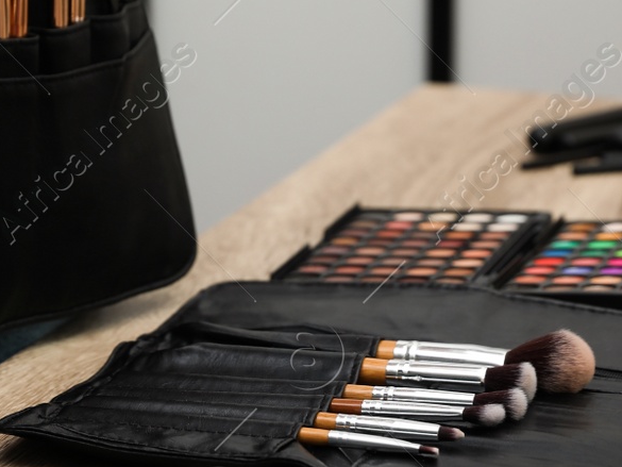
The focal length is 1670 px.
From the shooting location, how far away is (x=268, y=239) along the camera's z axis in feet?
3.63

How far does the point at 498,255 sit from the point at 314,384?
9.8 inches

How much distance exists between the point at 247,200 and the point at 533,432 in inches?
73.8

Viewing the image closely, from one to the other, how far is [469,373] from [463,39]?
1644mm

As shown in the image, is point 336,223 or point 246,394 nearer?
point 246,394

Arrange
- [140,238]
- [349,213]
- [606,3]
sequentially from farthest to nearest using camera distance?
[606,3]
[349,213]
[140,238]

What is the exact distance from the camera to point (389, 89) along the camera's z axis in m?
2.46

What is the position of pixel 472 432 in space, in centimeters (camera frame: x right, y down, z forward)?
(7, 9, 76)

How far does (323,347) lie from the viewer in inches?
33.9

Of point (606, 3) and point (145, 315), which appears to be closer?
point (145, 315)

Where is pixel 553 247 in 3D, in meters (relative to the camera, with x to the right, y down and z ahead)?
(0.15, 0.01, 1.06)

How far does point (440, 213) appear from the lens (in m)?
1.13

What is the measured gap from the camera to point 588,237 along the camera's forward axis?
1.08 metres

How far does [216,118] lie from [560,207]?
139 centimetres

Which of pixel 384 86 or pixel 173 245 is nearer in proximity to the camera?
pixel 173 245

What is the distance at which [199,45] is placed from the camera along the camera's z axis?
8.30ft

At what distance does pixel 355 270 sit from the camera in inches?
39.8

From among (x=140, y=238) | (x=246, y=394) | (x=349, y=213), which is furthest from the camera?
(x=349, y=213)

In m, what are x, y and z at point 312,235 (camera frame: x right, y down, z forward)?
(0.00, 0.00, 1.11)

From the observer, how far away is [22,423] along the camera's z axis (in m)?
0.75

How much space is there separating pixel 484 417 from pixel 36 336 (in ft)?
0.95

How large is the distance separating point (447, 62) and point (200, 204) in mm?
449

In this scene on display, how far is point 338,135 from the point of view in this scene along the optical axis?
8.18ft
